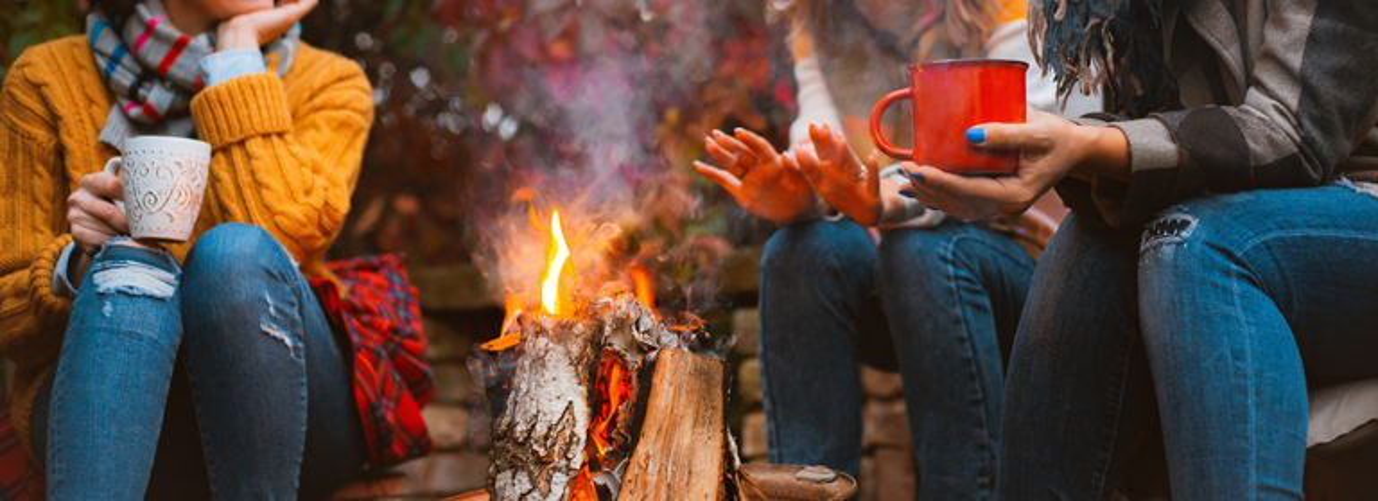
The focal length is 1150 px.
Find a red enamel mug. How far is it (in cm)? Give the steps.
Location: (957, 114)
Edge pixels: (872, 140), (1023, 92)
Size in pixels = sqrt((1023 - 872)^2 + (140 - 92)^2) = 158 px
True size: about 12.4 cm
Depth = focal length * true size / size in pixels = 1150 * 12.4 / 158 = 90.3 cm
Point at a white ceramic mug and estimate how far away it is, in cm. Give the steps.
Location: (162, 185)
Edge pixels: (160, 239), (164, 137)
Size in pixels = sqrt((164 - 160)^2 + (239 - 137)^2) = 102 px
True size: about 9.7 cm
Depth = focal length * true size / size in pixels = 1150 * 9.7 / 102 = 109.4 cm
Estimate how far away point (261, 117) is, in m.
1.316
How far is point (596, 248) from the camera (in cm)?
111.6
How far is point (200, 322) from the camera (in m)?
1.123
